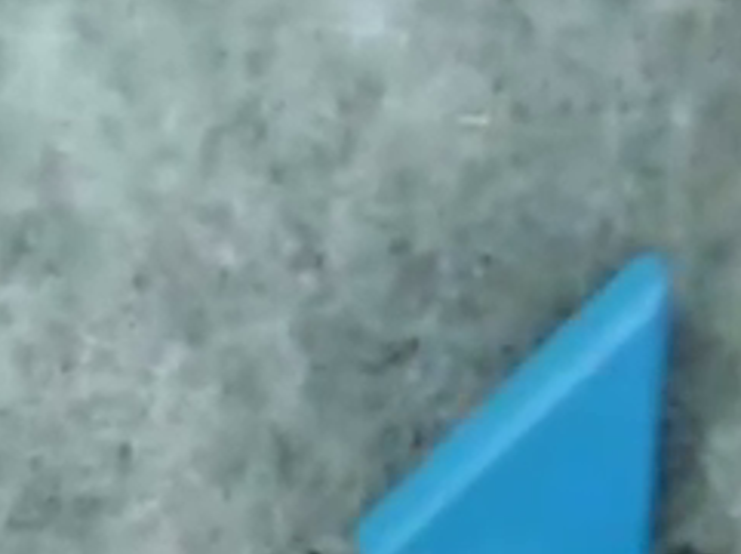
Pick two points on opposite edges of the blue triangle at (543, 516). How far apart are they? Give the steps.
True size ≈ 2.4 cm
Endpoints: (375, 504), (654, 524)
Apparent size = sqrt((654 - 375)^2 + (524 - 504)^2) = 280 px
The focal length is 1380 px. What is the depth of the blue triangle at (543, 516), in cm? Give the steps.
Distance = focal length * true size / apparent size = 1380 * 2.4 / 280 = 11.8 cm
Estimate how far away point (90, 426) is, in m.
0.118
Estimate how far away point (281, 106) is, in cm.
10.8
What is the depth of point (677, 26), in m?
0.106
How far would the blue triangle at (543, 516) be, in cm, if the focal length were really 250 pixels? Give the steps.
Distance = focal length * true size / apparent size = 250 * 2.4 / 280 = 2.1 cm
